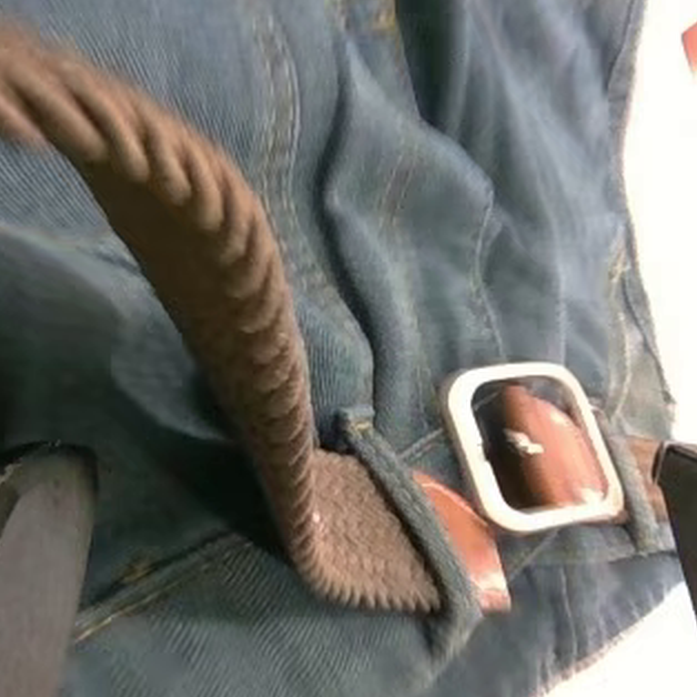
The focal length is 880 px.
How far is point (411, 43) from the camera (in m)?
0.246
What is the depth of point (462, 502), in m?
0.191
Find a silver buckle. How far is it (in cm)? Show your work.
Position in the image: (460, 389)
Edges: (499, 365), (561, 526)
Size in the image = √((561 - 499)² + (526 - 365)²) = 173 px
Physical size ≈ 4.2 cm
Distance from the camera = focal length · physical size / size in the image = 880 · 4.2 / 173 = 21.4 cm
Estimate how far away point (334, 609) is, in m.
0.151
